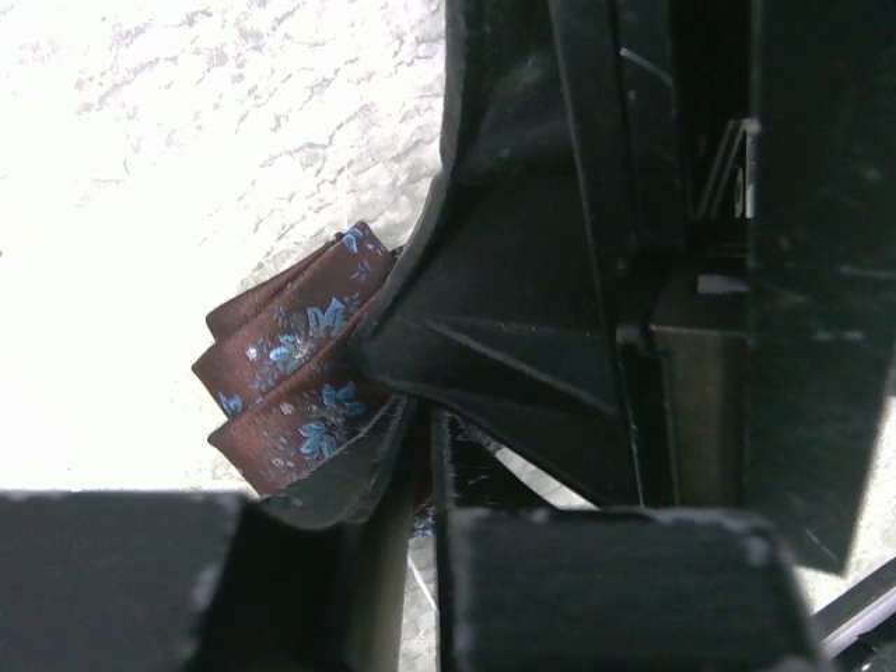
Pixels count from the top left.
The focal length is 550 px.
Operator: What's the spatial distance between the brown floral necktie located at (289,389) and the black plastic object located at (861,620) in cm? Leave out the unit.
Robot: 27.9
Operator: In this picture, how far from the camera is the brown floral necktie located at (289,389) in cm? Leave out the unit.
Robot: 13.6
